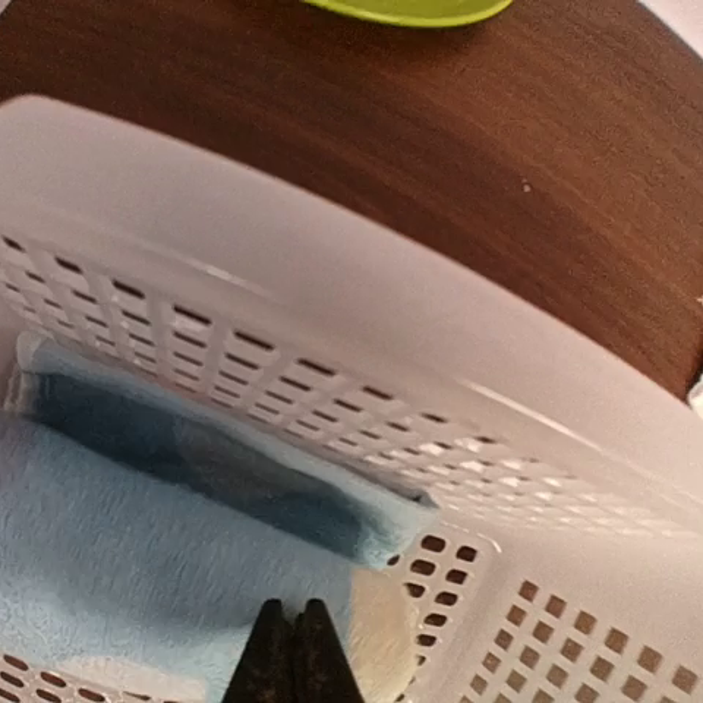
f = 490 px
**Question:** Suppose the image is cut in two down the middle and only the left piece is saved. Is the part of the white basket at 576,574 in the saved piece?
**Answer:** no

**Question:** The white basket at 576,574 should sit in the middle of the final image. Adding canvas is not allowed, only trimming: which side, left or right?
**Answer:** left

